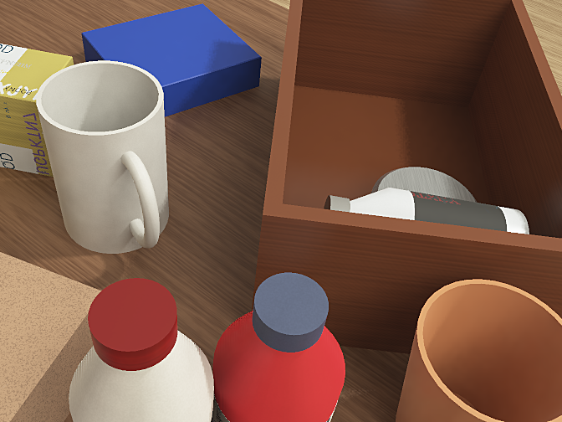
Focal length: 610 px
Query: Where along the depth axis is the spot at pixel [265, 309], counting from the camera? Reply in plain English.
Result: It's 24.1 cm away.
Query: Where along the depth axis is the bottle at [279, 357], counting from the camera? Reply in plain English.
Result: It's 24.9 cm away.
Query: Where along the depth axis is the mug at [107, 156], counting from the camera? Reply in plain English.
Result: It's 38.1 cm away.
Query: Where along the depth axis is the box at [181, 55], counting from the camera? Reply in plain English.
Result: It's 57.2 cm away.
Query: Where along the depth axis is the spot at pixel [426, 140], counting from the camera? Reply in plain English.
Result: It's 57.4 cm away.
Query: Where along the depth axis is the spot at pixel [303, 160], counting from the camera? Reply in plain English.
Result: It's 53.7 cm away.
